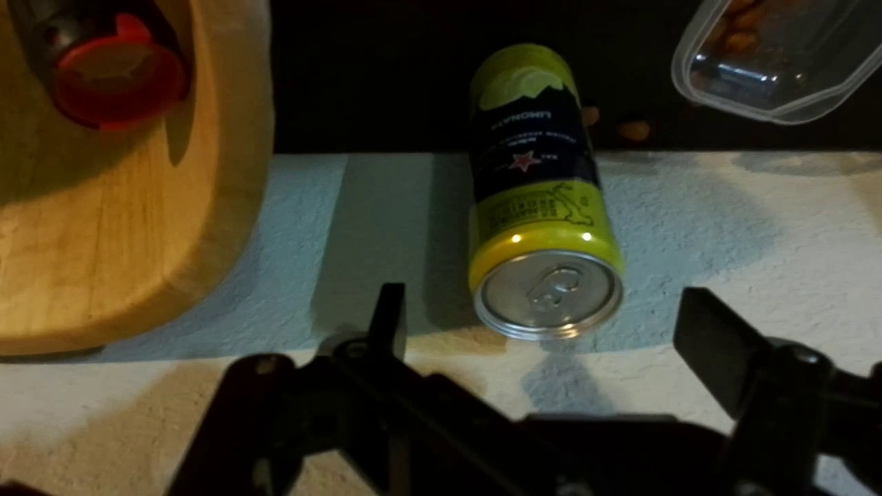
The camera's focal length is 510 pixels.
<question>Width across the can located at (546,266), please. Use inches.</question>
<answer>~1.9 inches.</answer>
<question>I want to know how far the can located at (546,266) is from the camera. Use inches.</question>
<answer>~6.7 inches.</answer>
